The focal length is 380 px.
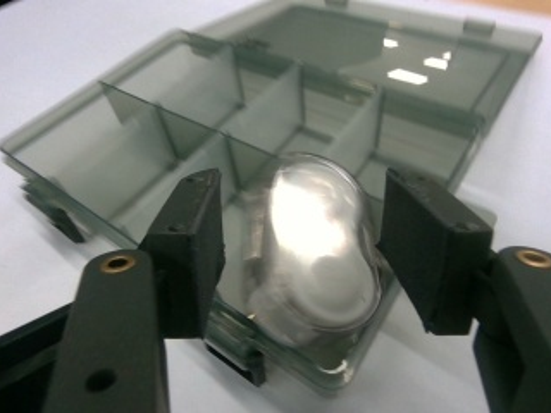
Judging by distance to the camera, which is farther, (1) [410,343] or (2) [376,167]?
(2) [376,167]

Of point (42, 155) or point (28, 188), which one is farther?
point (42, 155)

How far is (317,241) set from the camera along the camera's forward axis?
89mm

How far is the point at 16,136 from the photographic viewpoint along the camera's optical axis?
0.626ft

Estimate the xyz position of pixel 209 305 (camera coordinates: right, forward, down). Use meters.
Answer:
(-0.015, 0.084, 0.022)

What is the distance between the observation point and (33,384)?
61 millimetres

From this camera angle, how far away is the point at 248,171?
182mm

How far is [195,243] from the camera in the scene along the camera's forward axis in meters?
0.074

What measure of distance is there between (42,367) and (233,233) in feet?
0.421

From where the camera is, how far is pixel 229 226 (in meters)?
0.190

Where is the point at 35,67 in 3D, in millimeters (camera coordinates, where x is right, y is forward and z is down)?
(-206, 319, -119)

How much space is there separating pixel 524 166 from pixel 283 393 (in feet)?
0.545

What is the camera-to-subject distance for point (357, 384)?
0.138 meters

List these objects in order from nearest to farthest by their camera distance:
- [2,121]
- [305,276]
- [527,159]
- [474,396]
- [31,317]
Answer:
[305,276], [474,396], [31,317], [527,159], [2,121]

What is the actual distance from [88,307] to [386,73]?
0.821ft

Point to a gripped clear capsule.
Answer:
(317, 246)

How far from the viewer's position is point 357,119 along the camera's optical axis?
0.169 meters
